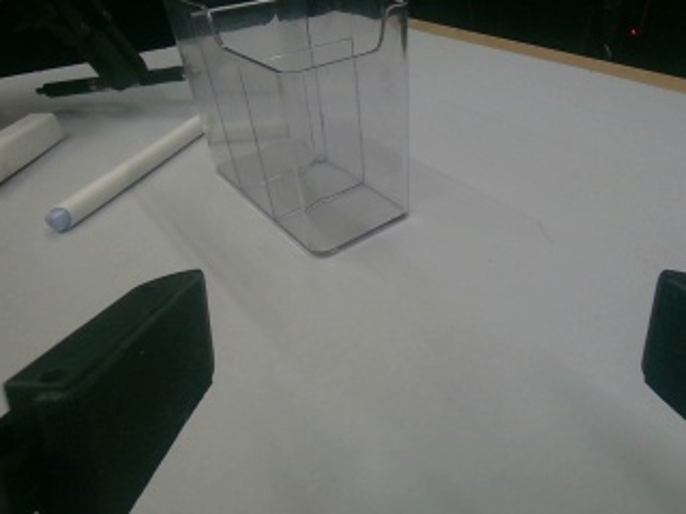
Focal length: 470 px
- Give the depth of pixel (x=363, y=93) relative to the camera. Measure in centimetres.
- 18.8 centimetres
- Give the depth of pixel (x=254, y=253) relative to the camera. Measure in centimetres.
- 23.0 centimetres
- Give the depth of pixel (x=174, y=168) relative to the camera. Measure in centimetres.
- 31.1 centimetres
- Give the depth of pixel (x=406, y=433) relative to the camera. Measure in centimetres.
- 14.7 centimetres
